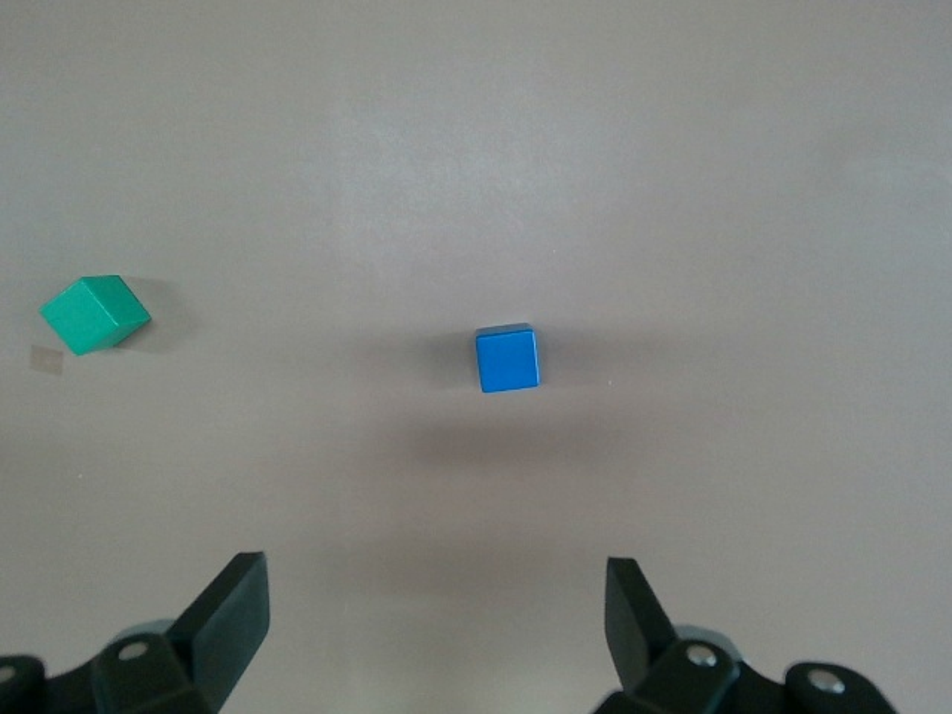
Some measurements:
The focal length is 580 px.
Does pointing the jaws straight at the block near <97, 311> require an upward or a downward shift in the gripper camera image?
Up
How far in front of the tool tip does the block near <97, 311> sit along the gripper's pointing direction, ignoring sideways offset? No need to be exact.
32 cm
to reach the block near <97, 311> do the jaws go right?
No
